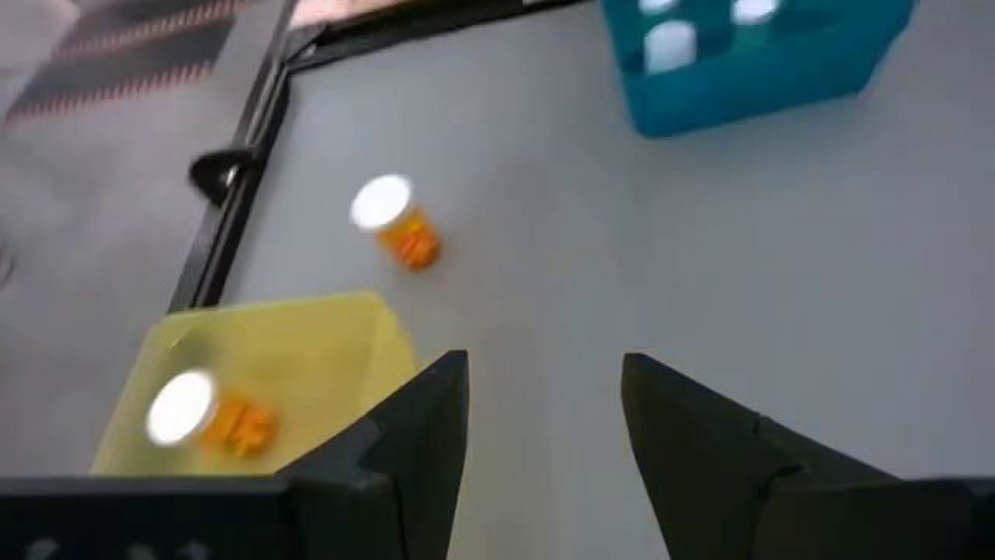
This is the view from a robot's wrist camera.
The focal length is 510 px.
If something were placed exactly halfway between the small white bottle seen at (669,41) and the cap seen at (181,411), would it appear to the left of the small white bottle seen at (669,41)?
yes
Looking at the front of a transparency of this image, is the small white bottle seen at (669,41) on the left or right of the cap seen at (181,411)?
right
